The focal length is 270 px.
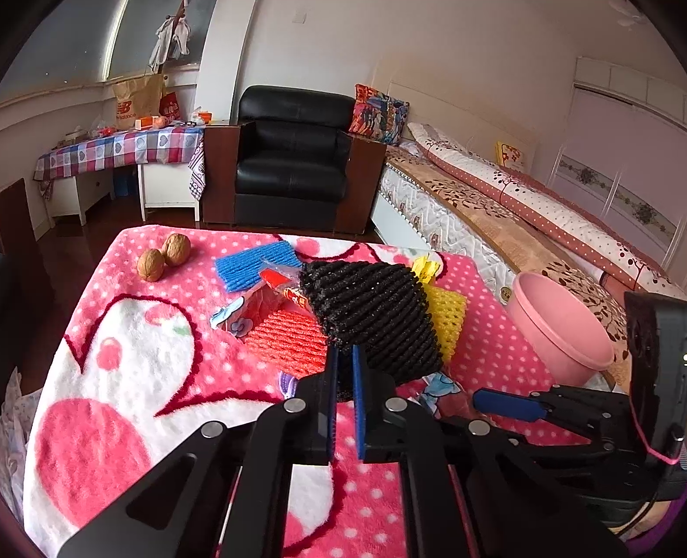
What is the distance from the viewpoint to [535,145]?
1.937m

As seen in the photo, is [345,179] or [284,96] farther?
[284,96]

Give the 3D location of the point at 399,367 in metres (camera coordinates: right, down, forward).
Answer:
(0.031, 0.049, 0.141)

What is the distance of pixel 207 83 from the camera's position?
1.255 meters

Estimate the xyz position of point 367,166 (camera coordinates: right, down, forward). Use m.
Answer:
(0.120, -0.564, 1.264)

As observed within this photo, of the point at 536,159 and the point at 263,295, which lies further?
the point at 536,159

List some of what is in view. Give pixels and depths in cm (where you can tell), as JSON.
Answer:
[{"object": "blue foam net", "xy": [256, 265]}, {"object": "black armchair", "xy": [293, 167], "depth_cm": 123.3}, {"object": "bed", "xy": [496, 215], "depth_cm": 74.2}, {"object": "black foam net", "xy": [372, 319]}, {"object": "red foam net", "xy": [287, 341]}, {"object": "small printed wrapper", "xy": [243, 311], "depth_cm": 20.2}]

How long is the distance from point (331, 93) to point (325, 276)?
190.0cm

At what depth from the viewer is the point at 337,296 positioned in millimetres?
140

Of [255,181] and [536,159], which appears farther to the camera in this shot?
[536,159]

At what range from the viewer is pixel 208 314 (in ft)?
0.718

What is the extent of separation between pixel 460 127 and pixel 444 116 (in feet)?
0.561

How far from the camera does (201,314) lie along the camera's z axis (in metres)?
0.216

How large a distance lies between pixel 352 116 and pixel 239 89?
82.4 centimetres

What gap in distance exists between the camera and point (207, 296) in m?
0.236

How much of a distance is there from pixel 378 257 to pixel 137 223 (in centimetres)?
150.0

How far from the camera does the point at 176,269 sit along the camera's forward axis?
0.832 feet

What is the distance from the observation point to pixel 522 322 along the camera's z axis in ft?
0.977
